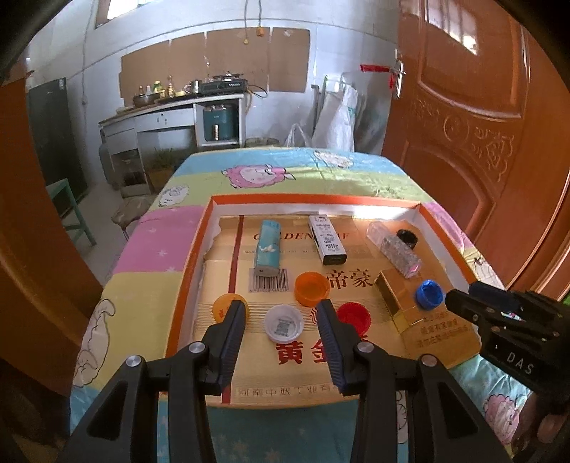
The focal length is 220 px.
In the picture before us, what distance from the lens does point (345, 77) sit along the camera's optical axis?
146.4cm

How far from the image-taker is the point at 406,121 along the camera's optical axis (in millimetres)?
686

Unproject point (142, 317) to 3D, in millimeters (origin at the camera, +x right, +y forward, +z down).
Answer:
(-129, 164, 63)

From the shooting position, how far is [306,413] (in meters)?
0.12

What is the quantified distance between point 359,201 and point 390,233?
66 mm

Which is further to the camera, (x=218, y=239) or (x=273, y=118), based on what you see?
(x=273, y=118)

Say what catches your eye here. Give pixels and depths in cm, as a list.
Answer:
- red cap (353, 315): 16.7 cm
- teal tube (268, 248): 21.2 cm
- orange-rimmed tray (188, 271): 17.6 cm
- white cap (284, 323): 16.4 cm

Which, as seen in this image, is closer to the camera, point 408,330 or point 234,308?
point 234,308

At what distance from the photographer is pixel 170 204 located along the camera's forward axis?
30.2cm

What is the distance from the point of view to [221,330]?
8.9 cm

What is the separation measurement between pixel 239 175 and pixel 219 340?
349 millimetres

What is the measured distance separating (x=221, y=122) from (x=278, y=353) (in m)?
1.65

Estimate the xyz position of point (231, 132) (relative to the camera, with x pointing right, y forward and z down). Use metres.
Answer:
(-0.386, 1.435, -0.872)

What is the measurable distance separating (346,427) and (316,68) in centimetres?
218.0

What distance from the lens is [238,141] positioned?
146.5 centimetres

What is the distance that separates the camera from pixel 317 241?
0.753ft

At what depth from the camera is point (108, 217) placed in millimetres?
1362

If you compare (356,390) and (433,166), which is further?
(433,166)
